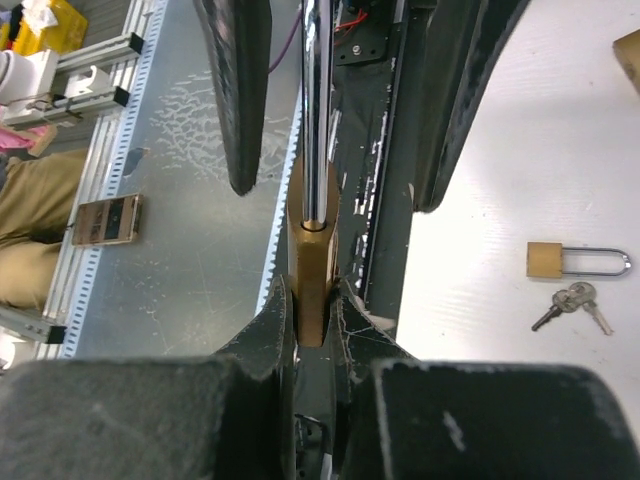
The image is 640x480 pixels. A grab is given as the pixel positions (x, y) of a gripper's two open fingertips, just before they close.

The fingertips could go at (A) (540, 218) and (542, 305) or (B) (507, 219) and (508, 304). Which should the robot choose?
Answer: A

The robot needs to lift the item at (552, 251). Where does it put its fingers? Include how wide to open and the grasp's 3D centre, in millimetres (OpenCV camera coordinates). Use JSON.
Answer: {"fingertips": [[512, 260], [581, 262]], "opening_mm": 52, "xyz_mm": [194, 17, 333]}

